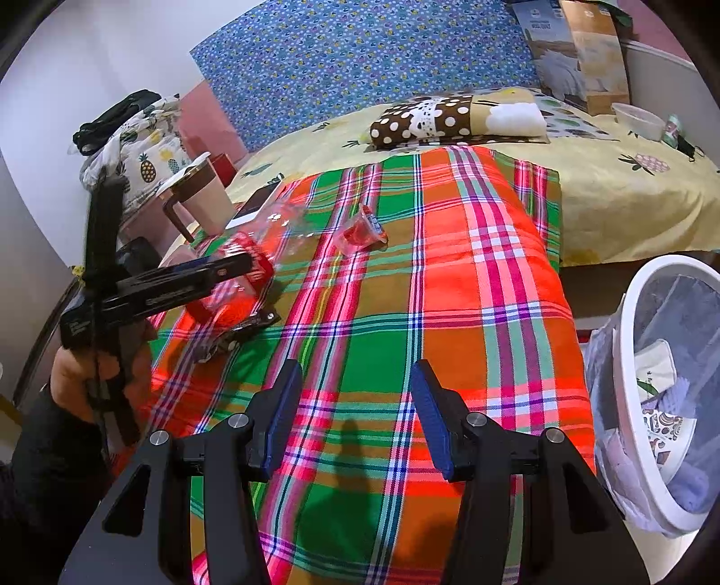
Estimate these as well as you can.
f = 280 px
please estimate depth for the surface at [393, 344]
7.3 in.
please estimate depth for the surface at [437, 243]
9.1 in.
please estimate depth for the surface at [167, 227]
39.7 in.
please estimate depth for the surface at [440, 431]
3.0 in.
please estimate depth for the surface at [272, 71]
39.9 in.
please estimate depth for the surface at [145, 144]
30.3 in.
